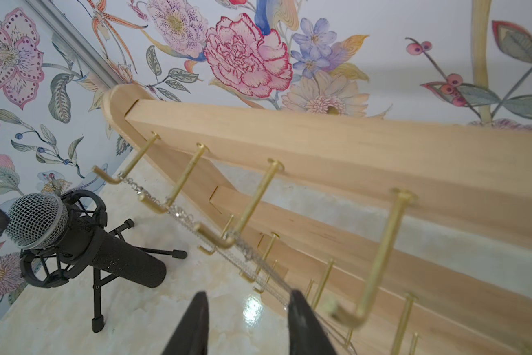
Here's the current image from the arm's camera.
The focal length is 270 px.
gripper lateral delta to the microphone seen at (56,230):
0.187 metres left.
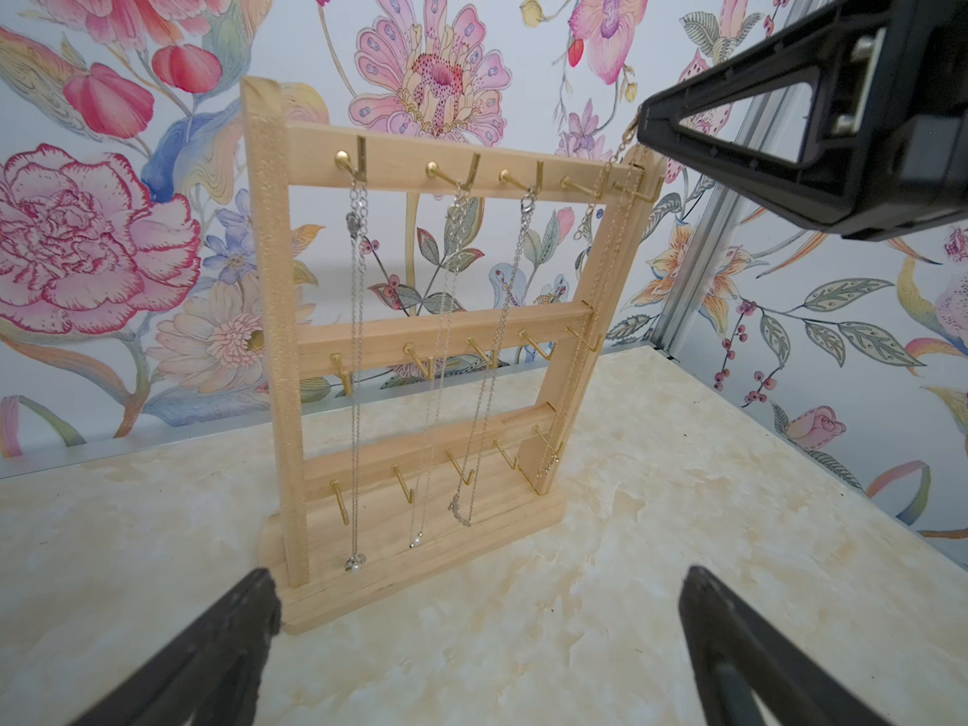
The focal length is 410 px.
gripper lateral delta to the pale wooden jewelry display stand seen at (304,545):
0.111 metres left.
